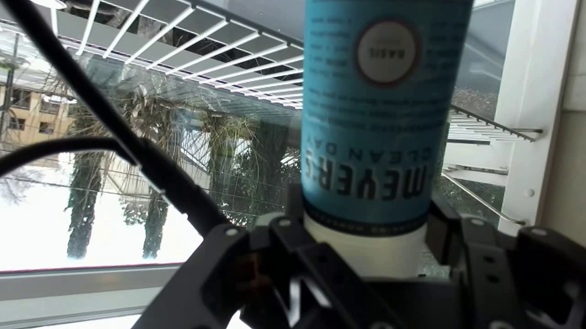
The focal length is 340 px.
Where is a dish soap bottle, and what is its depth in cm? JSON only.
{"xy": [375, 136], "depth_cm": 11.2}
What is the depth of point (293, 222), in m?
0.122
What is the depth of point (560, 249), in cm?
10.6
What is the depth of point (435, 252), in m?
0.139
